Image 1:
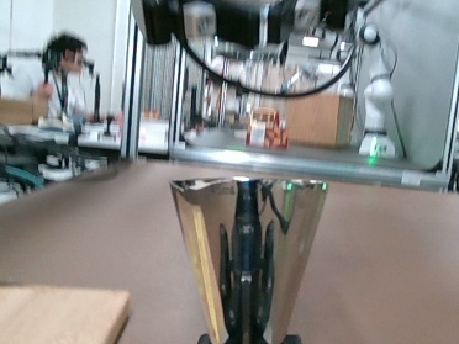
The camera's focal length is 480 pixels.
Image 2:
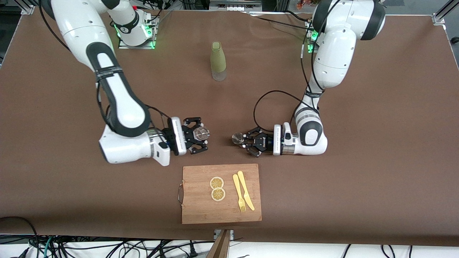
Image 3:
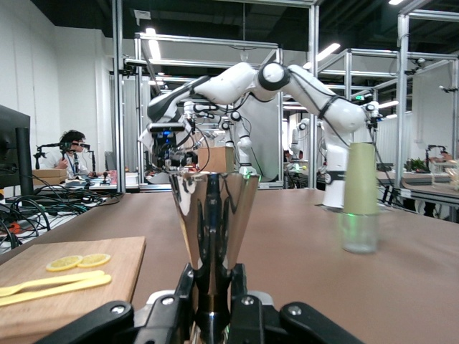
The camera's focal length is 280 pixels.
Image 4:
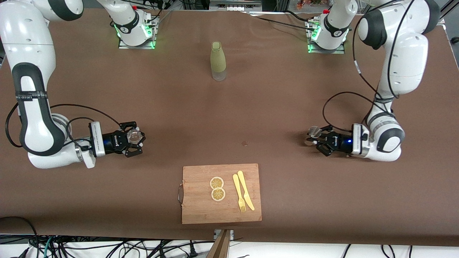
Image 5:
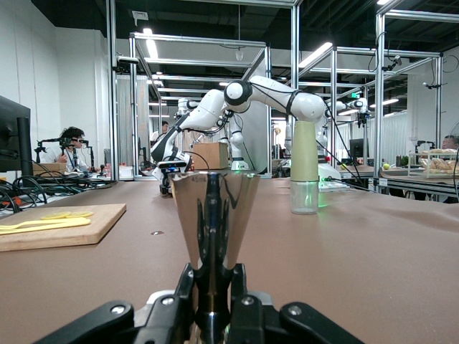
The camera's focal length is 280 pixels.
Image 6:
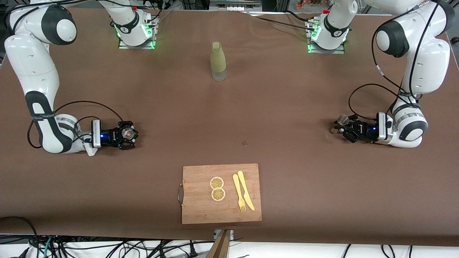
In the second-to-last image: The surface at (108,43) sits 164 centimetres from the camera.
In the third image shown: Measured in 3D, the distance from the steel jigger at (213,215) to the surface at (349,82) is 260 centimetres.
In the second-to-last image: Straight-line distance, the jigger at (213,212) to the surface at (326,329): 6 centimetres.
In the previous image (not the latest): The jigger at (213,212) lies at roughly 11 centimetres from the camera.
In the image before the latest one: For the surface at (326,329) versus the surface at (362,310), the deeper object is the surface at (362,310).
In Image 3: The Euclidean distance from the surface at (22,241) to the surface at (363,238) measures 81 centimetres.
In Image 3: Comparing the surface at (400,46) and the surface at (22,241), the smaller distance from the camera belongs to the surface at (22,241).
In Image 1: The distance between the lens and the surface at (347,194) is 118 centimetres.
